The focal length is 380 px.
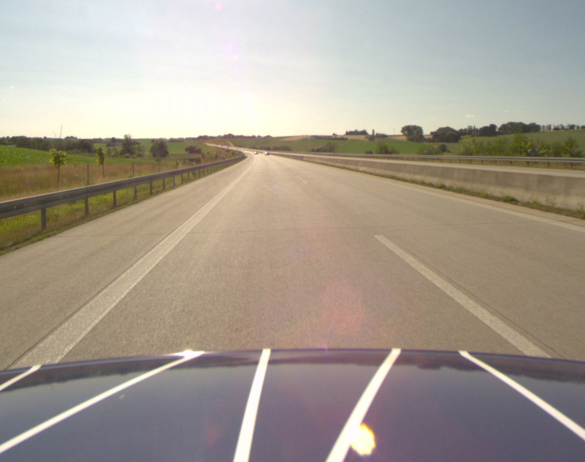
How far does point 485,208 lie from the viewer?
1049 centimetres

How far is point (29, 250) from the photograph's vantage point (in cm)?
693

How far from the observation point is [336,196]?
13599mm

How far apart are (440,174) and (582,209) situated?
6.81 meters

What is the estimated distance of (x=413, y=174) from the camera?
1771 cm

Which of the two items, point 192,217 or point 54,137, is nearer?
point 192,217

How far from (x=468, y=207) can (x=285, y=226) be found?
531cm

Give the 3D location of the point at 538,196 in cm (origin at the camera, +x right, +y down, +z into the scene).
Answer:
(601, -91, 988)

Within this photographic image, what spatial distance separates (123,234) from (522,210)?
946 centimetres

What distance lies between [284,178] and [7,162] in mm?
38666

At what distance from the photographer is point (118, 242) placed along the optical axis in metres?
7.42

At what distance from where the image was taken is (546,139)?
37.6 meters

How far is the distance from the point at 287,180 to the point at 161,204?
29.7 ft

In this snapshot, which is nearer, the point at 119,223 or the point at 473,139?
the point at 119,223

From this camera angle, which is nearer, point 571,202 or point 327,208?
point 571,202

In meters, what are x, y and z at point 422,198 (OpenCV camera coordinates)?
(4.18, -1.12, 12.83)

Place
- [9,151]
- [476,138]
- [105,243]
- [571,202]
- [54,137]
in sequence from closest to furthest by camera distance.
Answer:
[105,243] < [571,202] < [54,137] < [476,138] < [9,151]

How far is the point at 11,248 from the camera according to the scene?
23.1ft

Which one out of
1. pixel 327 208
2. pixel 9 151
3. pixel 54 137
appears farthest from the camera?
pixel 9 151

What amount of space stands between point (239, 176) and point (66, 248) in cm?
1959

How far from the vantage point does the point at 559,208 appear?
911cm

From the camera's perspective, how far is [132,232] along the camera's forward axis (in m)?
8.41

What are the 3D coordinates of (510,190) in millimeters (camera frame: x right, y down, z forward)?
(5941, -1152, 10953)
